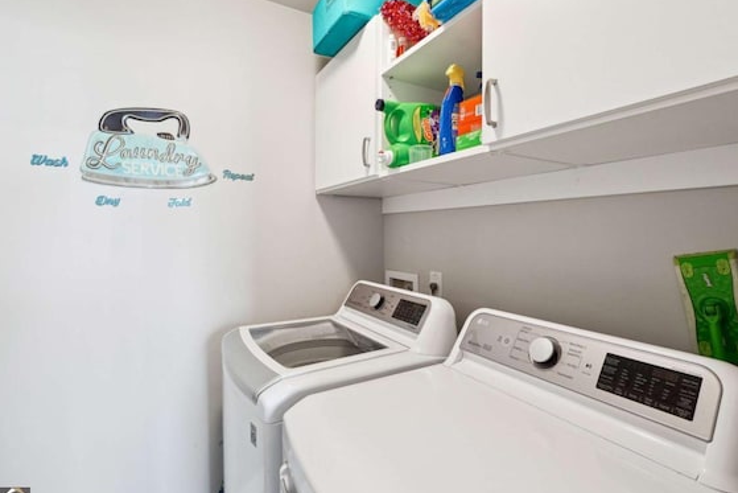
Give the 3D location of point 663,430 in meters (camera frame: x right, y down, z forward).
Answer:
(0.54, 0.33, 0.67)

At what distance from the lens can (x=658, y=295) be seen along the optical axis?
3.11 ft

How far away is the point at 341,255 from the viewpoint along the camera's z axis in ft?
6.32

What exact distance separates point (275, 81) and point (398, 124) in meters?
0.78

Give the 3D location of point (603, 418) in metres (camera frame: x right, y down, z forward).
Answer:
(0.48, 0.35, 0.75)

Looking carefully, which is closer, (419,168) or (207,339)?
(419,168)

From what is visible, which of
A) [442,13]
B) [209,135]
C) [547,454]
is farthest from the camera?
[209,135]

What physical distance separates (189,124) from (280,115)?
42 cm

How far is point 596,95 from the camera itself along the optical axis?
2.17 ft

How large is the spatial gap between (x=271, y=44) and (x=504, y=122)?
4.50ft

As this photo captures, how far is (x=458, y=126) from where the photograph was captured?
107cm

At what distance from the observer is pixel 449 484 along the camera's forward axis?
1.97 ft

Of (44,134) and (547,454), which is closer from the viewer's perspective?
(547,454)

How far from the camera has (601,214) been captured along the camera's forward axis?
106cm

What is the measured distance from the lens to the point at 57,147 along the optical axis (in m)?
1.30

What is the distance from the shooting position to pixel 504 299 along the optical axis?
4.47 ft

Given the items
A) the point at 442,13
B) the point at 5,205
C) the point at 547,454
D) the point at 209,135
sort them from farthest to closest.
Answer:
the point at 209,135 → the point at 5,205 → the point at 442,13 → the point at 547,454

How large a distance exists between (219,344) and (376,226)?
99 cm

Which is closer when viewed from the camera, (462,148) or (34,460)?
(462,148)

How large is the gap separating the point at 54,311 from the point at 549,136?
171 cm

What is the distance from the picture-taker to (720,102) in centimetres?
57

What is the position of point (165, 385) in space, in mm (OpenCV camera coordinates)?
(-849, 576, 1518)

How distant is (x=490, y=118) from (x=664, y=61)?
0.33m
